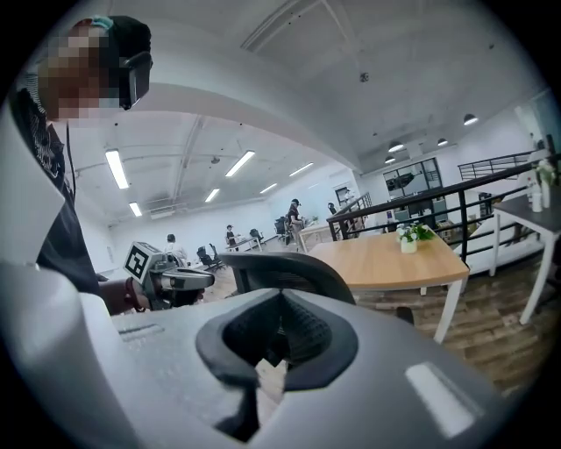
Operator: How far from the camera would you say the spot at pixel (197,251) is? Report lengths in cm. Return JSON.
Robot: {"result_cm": 504.0}
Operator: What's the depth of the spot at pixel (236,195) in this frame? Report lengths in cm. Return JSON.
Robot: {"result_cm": 602.1}
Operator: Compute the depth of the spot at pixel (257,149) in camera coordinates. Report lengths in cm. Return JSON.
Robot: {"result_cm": 411.8}
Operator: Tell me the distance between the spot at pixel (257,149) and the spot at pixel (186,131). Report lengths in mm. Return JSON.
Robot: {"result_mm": 2445}
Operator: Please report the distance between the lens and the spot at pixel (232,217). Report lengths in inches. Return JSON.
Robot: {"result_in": 230.1}
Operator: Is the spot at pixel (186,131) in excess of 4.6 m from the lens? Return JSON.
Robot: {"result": false}
